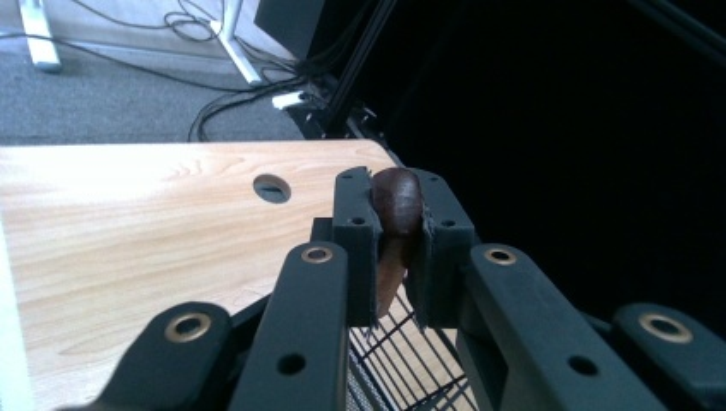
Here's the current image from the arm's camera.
The brown utensil handle seen at x=394, y=201 is at a depth of 9.5 centimeters.
With the spot at pixel x=84, y=175 set to zero depth, the spot at pixel x=17, y=141 sits at 69.7 centimeters.
The spot at pixel x=423, y=387 and the brown utensil handle seen at x=394, y=201 sit about 31.5 centimeters from each other.
Looking at the spot at pixel x=690, y=262 and the spot at pixel x=132, y=274, the one further back is the spot at pixel x=690, y=262.
Relative to the camera, the spot at pixel x=214, y=259 sits at a depth of 36.8 centimeters.
